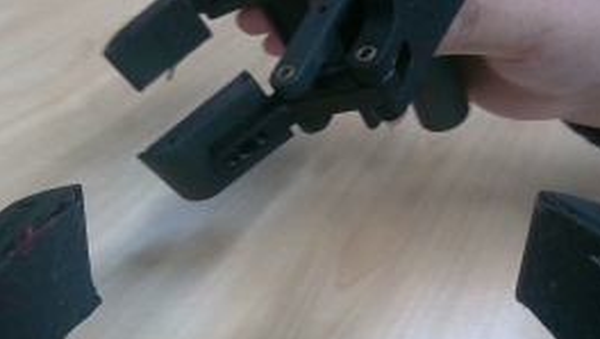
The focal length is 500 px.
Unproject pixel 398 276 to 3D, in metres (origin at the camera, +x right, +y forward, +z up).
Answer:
(0.050, 0.254, -0.055)

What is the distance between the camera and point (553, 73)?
190mm

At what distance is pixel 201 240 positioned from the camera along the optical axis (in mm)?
242

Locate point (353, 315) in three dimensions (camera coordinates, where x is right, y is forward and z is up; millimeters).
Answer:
(25, 234, -69)

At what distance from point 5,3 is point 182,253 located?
23.8cm

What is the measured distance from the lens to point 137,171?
26.2 cm

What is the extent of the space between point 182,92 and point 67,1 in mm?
125

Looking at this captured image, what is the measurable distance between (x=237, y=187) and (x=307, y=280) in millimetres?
65

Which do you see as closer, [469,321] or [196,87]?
[469,321]

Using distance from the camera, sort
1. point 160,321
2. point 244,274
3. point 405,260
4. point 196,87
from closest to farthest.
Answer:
point 160,321
point 244,274
point 405,260
point 196,87

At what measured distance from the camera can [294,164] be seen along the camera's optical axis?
29.0 cm

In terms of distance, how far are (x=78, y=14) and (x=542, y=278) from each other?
0.34m

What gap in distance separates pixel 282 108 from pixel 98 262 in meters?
0.14

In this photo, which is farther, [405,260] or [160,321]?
[405,260]

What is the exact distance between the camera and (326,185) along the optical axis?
28.5cm

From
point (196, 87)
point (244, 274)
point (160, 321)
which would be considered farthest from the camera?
point (196, 87)

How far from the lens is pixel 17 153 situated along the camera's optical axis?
9.91 inches

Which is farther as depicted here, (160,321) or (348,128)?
(348,128)

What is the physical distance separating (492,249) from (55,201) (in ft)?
0.83

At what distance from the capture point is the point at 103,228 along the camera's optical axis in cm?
23.4

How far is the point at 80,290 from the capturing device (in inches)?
3.11

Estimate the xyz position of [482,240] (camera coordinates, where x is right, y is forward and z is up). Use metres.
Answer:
(0.101, 0.283, -0.040)

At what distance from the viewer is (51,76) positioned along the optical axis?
0.969 feet
